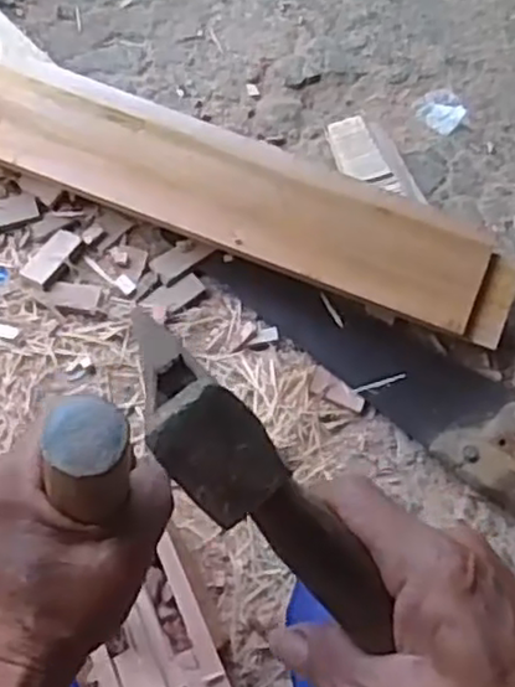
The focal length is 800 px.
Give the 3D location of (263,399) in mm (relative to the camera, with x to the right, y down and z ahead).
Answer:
(6, 55, 785)

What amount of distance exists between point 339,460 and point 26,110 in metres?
0.470

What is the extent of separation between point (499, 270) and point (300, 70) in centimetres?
35.3

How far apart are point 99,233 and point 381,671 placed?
63.3 centimetres

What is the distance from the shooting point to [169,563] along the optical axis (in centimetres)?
55.9

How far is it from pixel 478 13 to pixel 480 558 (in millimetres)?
884

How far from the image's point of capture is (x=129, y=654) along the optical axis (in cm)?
53.2

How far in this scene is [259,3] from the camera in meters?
0.983

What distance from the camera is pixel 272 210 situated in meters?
0.796

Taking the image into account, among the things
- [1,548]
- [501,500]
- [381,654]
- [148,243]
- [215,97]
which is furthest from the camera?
[215,97]

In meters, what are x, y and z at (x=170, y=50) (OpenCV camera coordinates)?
(-0.105, -0.355, 0.954)

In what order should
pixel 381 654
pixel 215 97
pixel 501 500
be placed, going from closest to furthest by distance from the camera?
pixel 381 654 < pixel 501 500 < pixel 215 97

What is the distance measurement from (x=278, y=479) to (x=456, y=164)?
73.2 centimetres

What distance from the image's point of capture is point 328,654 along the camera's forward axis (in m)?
0.311

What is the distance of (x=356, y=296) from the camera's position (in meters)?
0.796

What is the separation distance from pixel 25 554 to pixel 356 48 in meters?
0.803

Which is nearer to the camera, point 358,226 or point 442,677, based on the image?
point 442,677

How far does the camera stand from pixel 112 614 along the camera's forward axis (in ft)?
1.141

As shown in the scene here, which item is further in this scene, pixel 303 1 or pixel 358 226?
pixel 303 1

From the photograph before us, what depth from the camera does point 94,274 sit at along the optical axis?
0.821 m

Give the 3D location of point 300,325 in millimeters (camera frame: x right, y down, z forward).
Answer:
(45, -19, 824)

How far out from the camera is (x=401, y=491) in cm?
77.7

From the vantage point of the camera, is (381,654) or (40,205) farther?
(40,205)
